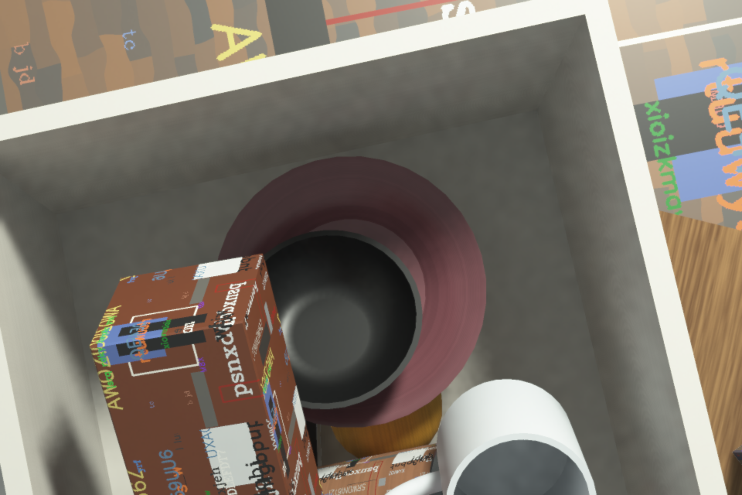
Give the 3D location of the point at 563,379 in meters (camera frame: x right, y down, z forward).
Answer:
(0.107, 0.073, 0.947)

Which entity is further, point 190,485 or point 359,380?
point 359,380

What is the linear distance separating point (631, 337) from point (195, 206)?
0.902 ft

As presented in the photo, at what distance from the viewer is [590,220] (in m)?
0.86

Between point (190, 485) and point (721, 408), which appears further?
point (721, 408)

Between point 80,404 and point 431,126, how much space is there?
244 millimetres

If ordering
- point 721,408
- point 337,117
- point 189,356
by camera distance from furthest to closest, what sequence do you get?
point 721,408
point 337,117
point 189,356

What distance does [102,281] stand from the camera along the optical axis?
953 mm

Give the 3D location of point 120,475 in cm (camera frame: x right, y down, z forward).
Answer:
(-13.9, 12.6, 94.1)

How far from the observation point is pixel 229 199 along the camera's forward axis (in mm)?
958

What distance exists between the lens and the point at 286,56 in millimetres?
746

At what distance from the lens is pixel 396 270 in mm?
862

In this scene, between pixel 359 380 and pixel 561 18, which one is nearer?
pixel 561 18

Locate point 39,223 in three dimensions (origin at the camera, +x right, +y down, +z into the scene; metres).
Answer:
(-0.174, -0.013, 0.896)

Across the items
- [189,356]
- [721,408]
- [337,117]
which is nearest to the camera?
[189,356]

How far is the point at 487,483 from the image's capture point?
0.83 m

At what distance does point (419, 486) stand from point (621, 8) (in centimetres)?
32.3

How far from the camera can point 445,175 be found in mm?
960

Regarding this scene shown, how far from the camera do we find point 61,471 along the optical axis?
0.80 m

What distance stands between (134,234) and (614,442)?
291 mm

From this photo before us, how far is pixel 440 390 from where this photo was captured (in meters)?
0.86

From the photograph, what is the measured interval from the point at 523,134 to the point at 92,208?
0.25 metres

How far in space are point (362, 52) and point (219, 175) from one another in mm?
221
